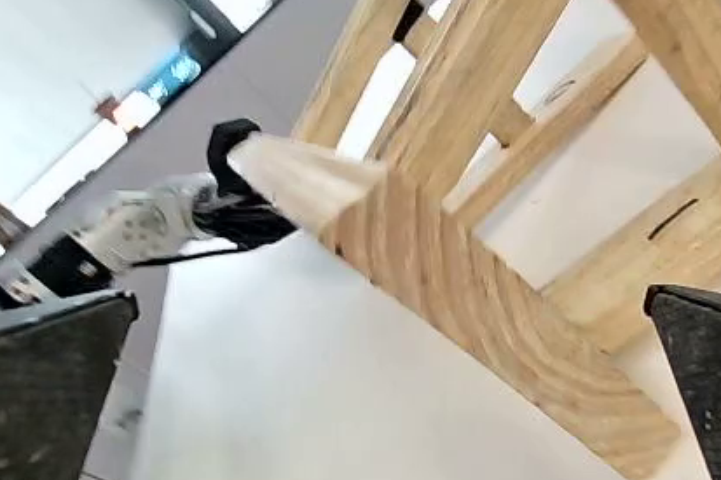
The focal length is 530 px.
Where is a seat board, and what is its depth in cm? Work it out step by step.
Pixel: (514, 323)
Opposite edges: (432, 323), (488, 250)
Size in the image = sqrt((488 - 432)^2 + (323 - 250)^2) = 92 px
Physical size ≈ 2.5 cm
Distance = focal length * physical size / size in the image = 530 * 2.5 / 92 = 14.4 cm
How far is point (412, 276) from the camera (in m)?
0.13
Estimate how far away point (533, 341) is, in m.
0.15
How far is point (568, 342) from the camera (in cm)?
16.0
